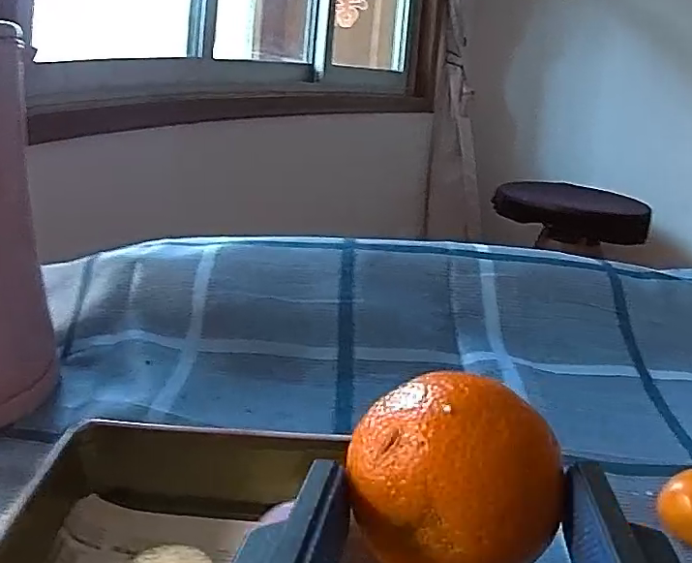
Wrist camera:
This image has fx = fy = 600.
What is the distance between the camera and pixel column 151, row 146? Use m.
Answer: 1.288 m.
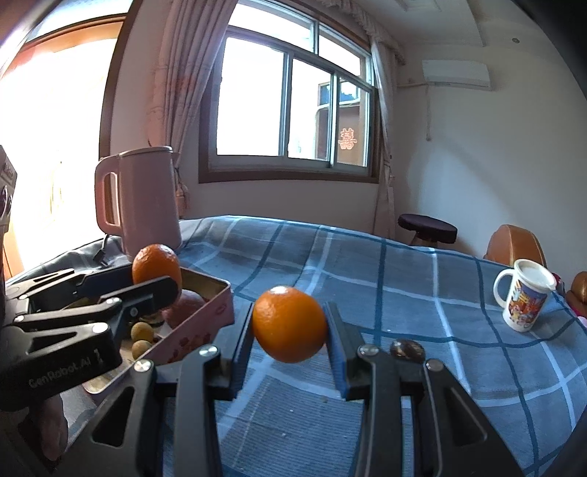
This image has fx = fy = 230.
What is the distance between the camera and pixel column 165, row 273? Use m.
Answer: 0.132 m.
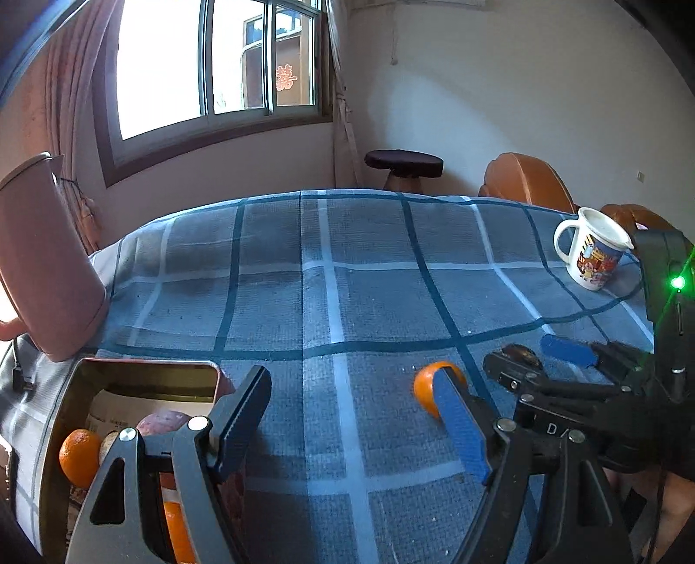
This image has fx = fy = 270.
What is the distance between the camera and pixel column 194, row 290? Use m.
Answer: 0.259 m.
